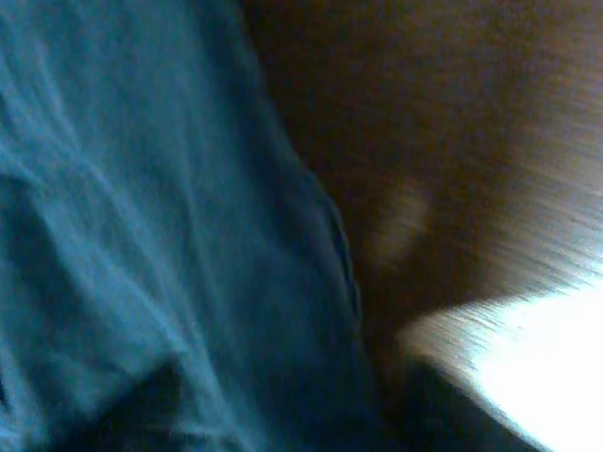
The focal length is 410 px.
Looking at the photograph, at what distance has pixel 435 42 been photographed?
0.081 meters

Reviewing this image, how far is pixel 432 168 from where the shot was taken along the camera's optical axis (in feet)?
0.296

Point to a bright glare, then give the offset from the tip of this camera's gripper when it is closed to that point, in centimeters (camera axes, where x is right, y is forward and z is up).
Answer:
(575,364), offset (6.4, -0.3, 0.3)

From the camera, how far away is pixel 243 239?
0.102 m

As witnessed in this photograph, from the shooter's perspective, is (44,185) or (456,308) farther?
(44,185)

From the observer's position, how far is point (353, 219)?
0.103 meters

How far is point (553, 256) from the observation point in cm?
8.6

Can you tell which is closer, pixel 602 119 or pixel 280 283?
pixel 602 119

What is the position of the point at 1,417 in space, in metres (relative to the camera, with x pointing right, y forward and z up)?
(-0.117, 0.156, -0.075)

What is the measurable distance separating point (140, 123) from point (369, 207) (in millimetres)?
67

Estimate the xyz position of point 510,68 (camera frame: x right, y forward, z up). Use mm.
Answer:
(40, 77, 30)

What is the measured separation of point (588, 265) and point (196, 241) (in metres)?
0.089

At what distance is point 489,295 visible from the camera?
95 mm

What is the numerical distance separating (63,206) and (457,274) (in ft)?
0.400

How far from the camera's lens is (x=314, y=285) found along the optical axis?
9.8cm

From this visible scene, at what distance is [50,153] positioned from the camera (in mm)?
130

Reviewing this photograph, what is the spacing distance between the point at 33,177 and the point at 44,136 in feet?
0.054

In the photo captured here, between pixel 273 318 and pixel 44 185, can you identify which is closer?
pixel 273 318
